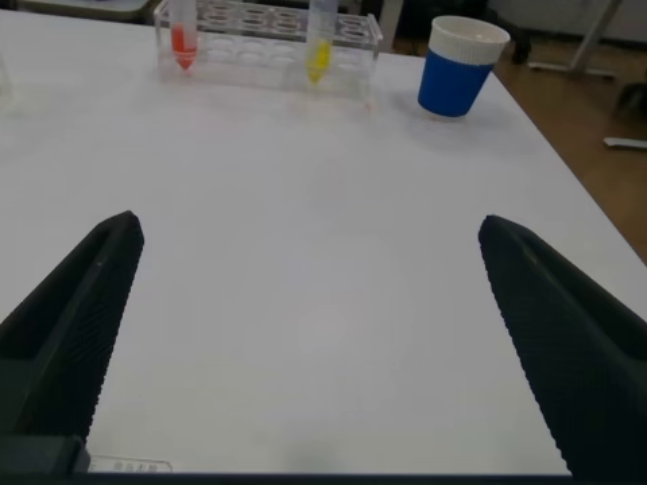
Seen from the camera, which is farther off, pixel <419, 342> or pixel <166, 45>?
pixel <166, 45>
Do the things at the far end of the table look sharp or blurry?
Somewhat blurry
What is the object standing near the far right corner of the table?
A blue and white cup
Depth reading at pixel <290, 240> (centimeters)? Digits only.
33.0
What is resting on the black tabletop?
The tabletop is white, not black.
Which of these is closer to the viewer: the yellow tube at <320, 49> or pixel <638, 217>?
yellow tube at <320, 49>
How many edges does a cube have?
Twelve
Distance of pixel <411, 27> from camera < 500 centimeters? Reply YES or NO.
YES
